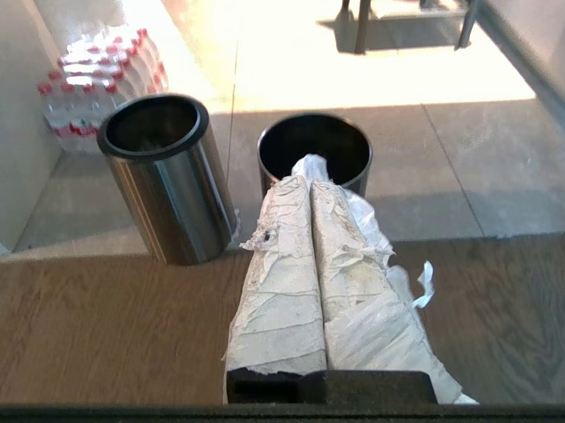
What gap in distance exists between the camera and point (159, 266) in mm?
882

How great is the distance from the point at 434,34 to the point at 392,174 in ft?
2.890

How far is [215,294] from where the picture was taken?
2.725 ft

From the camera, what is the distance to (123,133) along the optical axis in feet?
2.473

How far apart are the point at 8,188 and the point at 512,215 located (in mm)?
1239

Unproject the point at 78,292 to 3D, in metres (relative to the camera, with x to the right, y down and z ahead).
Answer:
(-0.461, 0.183, 0.843)

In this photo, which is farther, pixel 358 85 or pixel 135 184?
pixel 358 85

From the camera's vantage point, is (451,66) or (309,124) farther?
(451,66)

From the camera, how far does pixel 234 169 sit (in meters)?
1.081

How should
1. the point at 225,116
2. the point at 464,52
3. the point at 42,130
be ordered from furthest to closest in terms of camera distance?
1. the point at 464,52
2. the point at 225,116
3. the point at 42,130

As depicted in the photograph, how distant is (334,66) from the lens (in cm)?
142.3

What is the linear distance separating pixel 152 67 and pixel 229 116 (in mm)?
304

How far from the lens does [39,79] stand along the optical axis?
104.7 centimetres

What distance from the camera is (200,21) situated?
5.644ft

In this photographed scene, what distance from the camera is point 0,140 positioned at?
887 mm

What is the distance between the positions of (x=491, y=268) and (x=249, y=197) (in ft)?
1.963

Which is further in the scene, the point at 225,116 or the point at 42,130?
the point at 225,116

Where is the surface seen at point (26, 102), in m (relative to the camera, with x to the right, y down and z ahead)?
(-0.679, -0.290, 0.989)

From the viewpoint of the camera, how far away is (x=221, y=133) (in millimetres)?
1183

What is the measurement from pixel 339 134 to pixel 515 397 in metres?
0.551

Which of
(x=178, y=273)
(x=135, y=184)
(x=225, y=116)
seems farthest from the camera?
(x=225, y=116)

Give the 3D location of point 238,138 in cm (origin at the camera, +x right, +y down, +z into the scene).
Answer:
(-13.8, -22.2, 116.7)

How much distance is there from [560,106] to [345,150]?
3.112 feet
